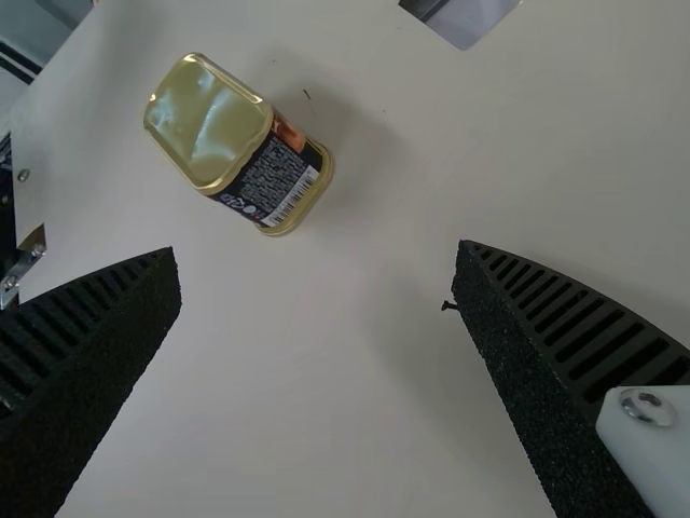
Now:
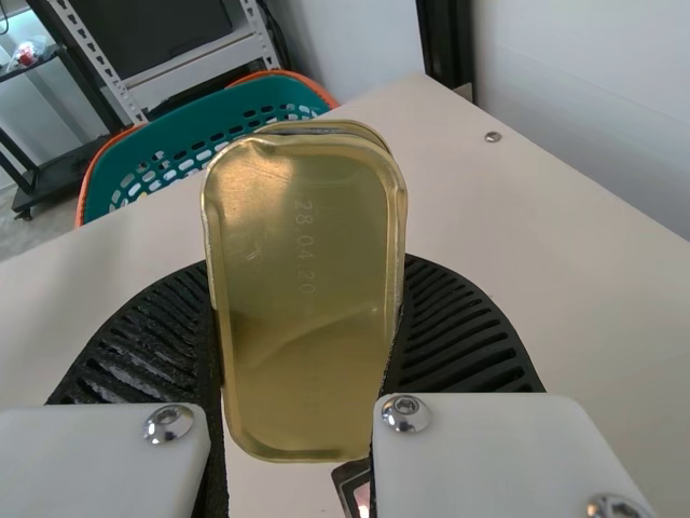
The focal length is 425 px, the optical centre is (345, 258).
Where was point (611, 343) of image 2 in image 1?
out of view
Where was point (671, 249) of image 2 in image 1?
out of view
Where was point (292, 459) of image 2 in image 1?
moved
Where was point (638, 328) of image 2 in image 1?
out of view
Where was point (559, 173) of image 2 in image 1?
out of view
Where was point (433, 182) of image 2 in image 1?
out of view
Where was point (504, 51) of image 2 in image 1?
out of view
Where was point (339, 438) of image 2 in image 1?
moved
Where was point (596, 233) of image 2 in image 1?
out of view
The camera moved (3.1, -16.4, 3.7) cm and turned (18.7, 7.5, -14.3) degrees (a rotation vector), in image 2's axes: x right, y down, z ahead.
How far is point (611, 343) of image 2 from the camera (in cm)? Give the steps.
In image 1: out of view, so can't triangulate
Estimated depth ≈ 22.6 cm
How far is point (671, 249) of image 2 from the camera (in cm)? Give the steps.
In image 1: out of view, so can't triangulate
Estimated depth ≈ 25.4 cm
